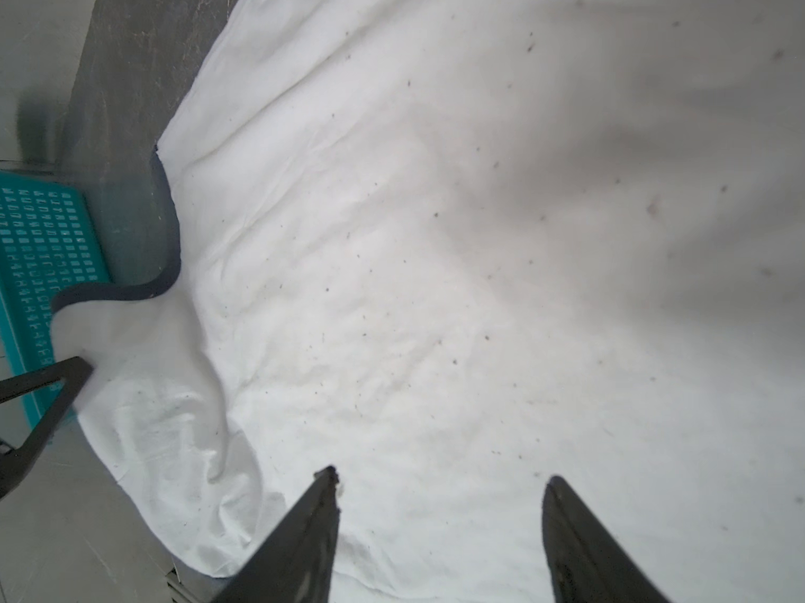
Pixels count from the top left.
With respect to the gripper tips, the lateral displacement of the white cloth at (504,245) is 23 millimeters right.
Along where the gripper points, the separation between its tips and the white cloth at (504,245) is 85 millimeters.
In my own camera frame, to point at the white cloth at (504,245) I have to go up.
